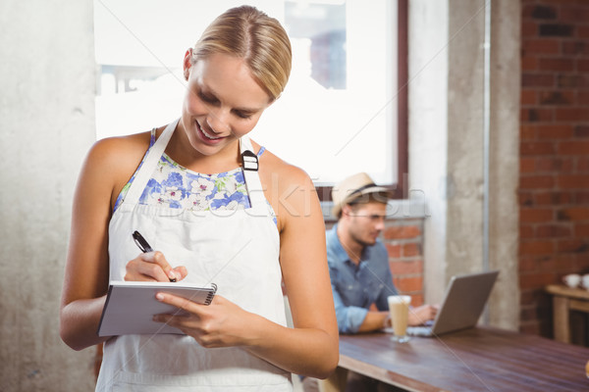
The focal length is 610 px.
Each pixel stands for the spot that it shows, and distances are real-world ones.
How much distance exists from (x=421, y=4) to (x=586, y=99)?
1.07 meters

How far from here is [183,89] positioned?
2.56 meters

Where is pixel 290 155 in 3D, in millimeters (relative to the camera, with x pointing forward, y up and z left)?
(2768, 184, 20)

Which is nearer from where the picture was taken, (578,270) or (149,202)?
(149,202)

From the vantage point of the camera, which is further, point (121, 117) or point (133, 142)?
point (121, 117)

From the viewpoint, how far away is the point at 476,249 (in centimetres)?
317

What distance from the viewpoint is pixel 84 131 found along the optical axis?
234 cm

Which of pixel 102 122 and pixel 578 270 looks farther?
pixel 578 270

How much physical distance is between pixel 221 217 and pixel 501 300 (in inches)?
97.0

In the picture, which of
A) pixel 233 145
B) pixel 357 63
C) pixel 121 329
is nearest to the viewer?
pixel 121 329

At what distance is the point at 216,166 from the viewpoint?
1.21 m

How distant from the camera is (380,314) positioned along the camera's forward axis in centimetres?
223

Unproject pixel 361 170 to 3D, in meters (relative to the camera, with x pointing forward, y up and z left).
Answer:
(3.17, 0.13, -0.35)

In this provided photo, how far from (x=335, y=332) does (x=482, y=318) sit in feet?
7.47

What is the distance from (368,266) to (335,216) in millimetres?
291

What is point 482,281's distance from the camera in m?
2.24

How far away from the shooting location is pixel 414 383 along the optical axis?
1634mm

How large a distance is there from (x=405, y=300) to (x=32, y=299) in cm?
139

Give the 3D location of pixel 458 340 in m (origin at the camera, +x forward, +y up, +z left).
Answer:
(2.11, -0.50, -0.57)

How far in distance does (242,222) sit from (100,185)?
26 centimetres

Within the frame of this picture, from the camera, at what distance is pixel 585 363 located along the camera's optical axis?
185 centimetres

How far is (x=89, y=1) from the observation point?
231 cm

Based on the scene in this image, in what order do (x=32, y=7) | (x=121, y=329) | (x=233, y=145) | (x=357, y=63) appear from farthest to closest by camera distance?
1. (x=357, y=63)
2. (x=32, y=7)
3. (x=233, y=145)
4. (x=121, y=329)
